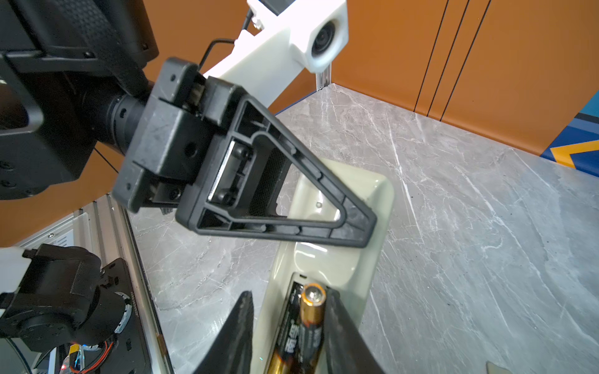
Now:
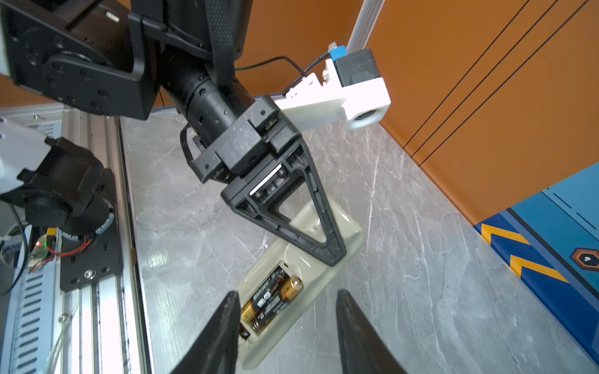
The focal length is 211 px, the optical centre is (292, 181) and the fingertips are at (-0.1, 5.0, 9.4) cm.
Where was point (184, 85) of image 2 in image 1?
[105, 118]
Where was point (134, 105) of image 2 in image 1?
[52, 165]
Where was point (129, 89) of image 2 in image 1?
[32, 147]
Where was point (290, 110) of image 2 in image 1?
[227, 74]
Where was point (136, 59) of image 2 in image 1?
[28, 108]
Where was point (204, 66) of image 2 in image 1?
[117, 85]
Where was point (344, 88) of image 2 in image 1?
[279, 16]
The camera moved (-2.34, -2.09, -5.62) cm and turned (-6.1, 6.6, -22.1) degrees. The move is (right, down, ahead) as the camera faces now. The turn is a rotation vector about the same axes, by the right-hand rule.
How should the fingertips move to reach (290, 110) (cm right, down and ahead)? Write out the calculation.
Same point in image 1: (227, 74)
Lens distortion: small
With the camera's turn undone = (227, 74) rotated by (6.1, -6.6, 22.1) degrees = (250, 17)
Disparity in y = 17 − 110 = -93 px
Pixels from centre = 17 − 181 = -164 px
Depth = (focal length × move down − pixels from centre × move ahead) / disparity = (211 × (-2.09) − (-164) × (-5.62)) / (-93) = (-440.99 − 921.68) / (-93) = -1362.67 / (-93) = 14.7 cm
Right of the camera ≈ -0.1 cm
Down from the camera ≈ -4.6 cm
Offset = (right, down, depth) − fingertips = (-0.1, -4.6, 14.7) − (-0.1, 5.0, 9.4) = (0.0, -9.6, 5.3) cm
Between the fingers? no
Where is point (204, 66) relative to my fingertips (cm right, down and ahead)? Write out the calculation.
Same point in image 1: (117, 85)
Lens distortion: small
With the camera's turn undone = (117, 85) rotated by (6.1, -6.6, 22.1) degrees = (121, -32)
Disparity in y = -32 − 66 = -98 px
Pixels from centre = -32 − 181 = -213 px
Depth = (focal length × move down − pixels from centre × move ahead) / disparity = (211 × (-2.09) − (-213) × (-5.62)) / (-98) = (-440.99 − 1197.06) / (-98) = -1638.05 / (-98) = 16.7 cm
Right of the camera ≈ -7.0 cm
Down from the camera ≈ -8.5 cm
Offset = (right, down, depth) − fingertips = (-7.0, -8.5, 16.7) − (-0.1, 5.0, 9.4) = (-6.9, -13.5, 7.3) cm
Between the fingers? no
